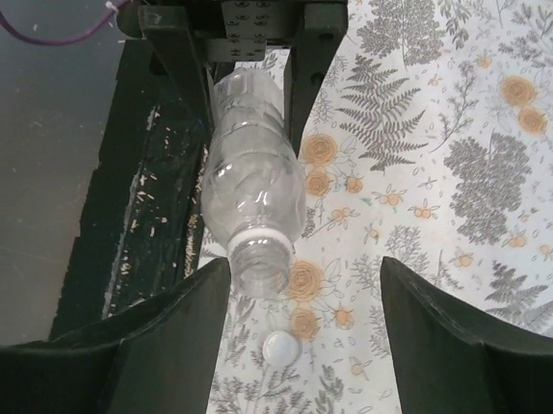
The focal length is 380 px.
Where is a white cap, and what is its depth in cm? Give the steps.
Location: (280, 348)
Opposite edges: (267, 336), (292, 362)
Apparent size = √((292 − 267)² + (362 − 336)²) = 36 px
Real size ≈ 3.3 cm
Distance from the camera = focal length × real size / apparent size = 380 × 3.3 / 36 = 34.8 cm
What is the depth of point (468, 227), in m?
0.385
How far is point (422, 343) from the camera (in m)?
0.095
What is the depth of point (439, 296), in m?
0.102
